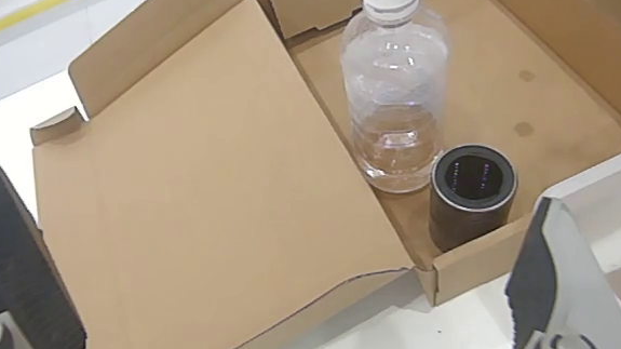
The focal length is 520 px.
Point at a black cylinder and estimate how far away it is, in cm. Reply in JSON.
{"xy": [471, 180], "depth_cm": 33.8}
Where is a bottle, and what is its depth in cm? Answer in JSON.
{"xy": [394, 42], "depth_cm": 29.3}
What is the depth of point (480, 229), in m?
0.316
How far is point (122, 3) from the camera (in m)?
2.075
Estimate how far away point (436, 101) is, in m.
0.327
